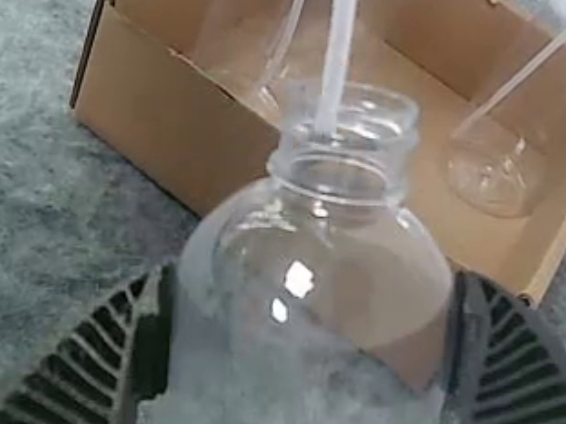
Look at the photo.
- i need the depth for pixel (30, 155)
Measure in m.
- Around 0.261 m.
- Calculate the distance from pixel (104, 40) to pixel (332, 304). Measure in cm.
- Around 16.2 cm.
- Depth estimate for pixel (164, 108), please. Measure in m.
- Around 0.254 m.
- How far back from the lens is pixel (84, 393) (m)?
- Around 0.102 m.
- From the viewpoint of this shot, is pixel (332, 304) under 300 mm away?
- Yep.
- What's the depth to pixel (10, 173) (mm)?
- Around 255 mm.
